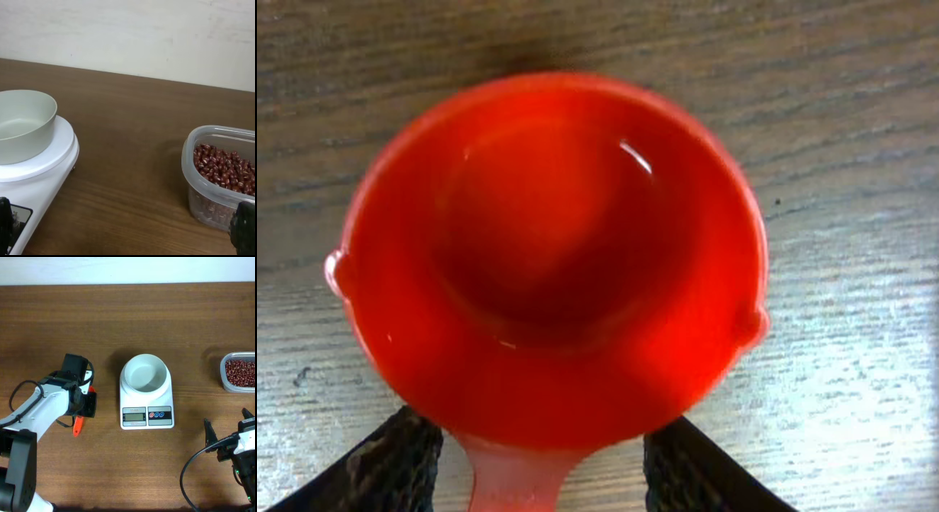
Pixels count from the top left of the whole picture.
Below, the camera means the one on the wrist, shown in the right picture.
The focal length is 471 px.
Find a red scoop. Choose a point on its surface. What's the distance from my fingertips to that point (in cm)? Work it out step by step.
Where the fingertips would meet: at (546, 427), depth ≈ 9.5 cm
Red scoop: at (550, 261), depth ≈ 9.1 cm
Forward = object depth − fingertip depth = 9.1 − 9.5 = -0.4 cm
Right of the fingertips ≈ 0.1 cm
Down from the fingertips ≈ -3.4 cm
Total distance = √(forward² + right² + down²) = √((-0.4)² + 0.1² + (-3.4)²) = 3.4 cm
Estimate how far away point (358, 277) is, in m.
0.068
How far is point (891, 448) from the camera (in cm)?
11.1
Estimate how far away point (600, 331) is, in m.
0.093
